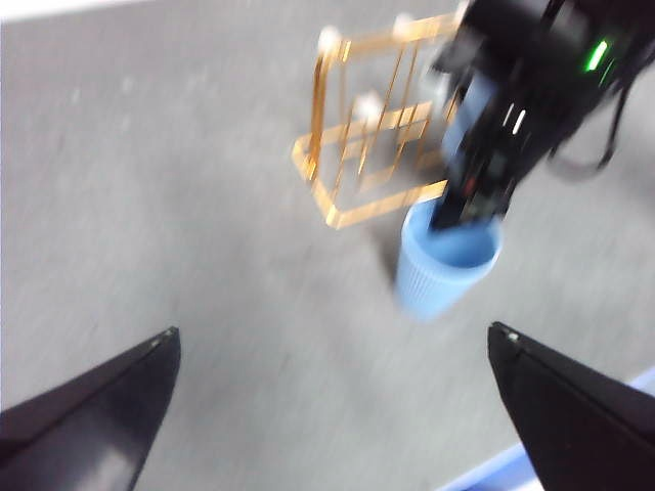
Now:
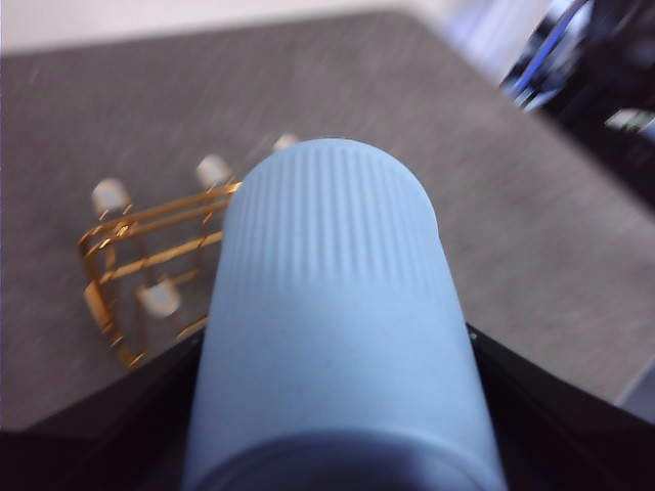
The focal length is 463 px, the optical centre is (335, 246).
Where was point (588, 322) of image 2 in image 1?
out of view
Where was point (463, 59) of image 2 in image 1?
out of view
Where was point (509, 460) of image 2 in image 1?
on the gripper
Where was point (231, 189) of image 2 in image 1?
[419, 39]
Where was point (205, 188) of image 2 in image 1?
[378, 84]
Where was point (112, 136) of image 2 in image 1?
[305, 45]
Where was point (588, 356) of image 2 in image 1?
out of view
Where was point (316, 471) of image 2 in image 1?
out of view
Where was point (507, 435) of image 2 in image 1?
on the gripper
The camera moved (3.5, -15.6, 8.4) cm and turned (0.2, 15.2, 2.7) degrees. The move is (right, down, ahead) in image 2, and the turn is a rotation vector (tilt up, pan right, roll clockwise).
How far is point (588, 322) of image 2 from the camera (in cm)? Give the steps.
Match in image 1: out of view, so can't triangulate
Depth by eye ≈ 61.7 cm
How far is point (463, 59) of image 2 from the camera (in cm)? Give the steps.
Match in image 1: out of view, so can't triangulate
Depth by eye ≈ 92.7 cm
